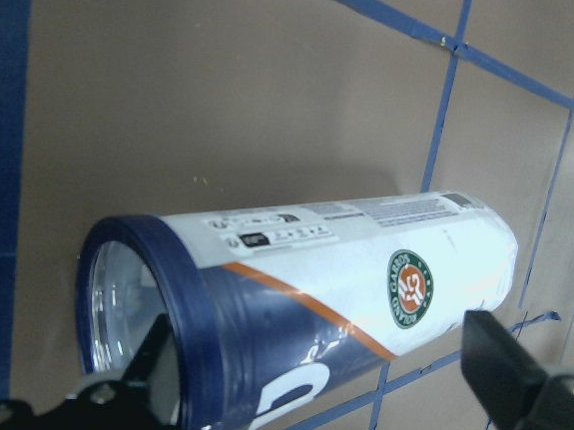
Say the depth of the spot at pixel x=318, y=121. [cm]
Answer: Relative to the camera, the spot at pixel x=318, y=121 sits at a depth of 22.6 cm.
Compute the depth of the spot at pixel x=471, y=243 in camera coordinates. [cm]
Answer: The distance between the lens and the spot at pixel x=471, y=243 is 21.6 cm.
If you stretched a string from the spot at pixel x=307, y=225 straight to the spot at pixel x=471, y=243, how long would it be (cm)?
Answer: The distance of the spot at pixel x=307, y=225 from the spot at pixel x=471, y=243 is about 9.5 cm.
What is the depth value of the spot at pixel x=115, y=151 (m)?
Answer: Seen from the camera, the spot at pixel x=115, y=151 lies at a depth of 0.163 m.
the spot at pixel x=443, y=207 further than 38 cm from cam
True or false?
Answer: false
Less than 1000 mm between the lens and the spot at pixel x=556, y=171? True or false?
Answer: true
